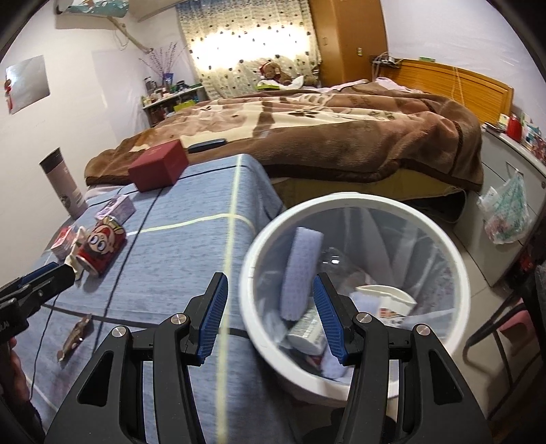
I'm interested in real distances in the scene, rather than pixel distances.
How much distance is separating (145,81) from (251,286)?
2847 millimetres

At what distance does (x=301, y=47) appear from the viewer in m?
1.810

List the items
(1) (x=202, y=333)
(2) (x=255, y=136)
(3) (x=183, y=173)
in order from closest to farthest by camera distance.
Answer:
1. (1) (x=202, y=333)
2. (3) (x=183, y=173)
3. (2) (x=255, y=136)

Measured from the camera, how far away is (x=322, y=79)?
200.9cm

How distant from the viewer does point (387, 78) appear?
131.4cm

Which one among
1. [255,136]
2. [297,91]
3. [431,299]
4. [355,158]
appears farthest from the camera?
[297,91]

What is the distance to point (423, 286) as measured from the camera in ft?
0.689

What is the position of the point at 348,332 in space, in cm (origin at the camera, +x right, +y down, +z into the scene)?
(3.1, 4.0, 6.9)

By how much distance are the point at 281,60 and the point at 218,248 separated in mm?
2675

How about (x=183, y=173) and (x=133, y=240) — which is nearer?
(x=133, y=240)

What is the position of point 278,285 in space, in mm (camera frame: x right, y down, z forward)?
(13, 69, 244)

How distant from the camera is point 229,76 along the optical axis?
2.062 m

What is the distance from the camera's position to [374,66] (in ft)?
4.348

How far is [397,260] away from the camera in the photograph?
0.257 m

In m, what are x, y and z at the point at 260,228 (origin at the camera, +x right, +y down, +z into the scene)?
(-0.010, 0.003, 0.325)

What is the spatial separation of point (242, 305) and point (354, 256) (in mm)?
191

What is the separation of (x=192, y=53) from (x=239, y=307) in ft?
9.132

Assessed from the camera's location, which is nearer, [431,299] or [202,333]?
[202,333]

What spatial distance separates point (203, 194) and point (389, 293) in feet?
1.014

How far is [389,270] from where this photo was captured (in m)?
0.274

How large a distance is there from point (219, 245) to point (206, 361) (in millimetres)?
129

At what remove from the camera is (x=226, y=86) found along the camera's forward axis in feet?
7.031

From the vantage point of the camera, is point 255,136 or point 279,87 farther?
point 279,87
